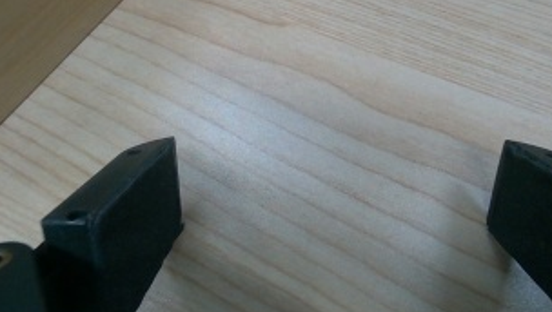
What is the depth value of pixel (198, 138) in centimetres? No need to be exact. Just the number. 11
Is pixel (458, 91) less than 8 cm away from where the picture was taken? no
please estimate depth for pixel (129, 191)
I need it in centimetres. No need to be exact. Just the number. 7
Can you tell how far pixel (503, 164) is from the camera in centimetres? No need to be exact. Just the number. 8
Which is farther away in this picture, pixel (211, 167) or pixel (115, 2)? pixel (115, 2)
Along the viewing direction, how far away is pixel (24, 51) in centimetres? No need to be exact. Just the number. 12
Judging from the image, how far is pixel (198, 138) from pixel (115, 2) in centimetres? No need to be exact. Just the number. 6
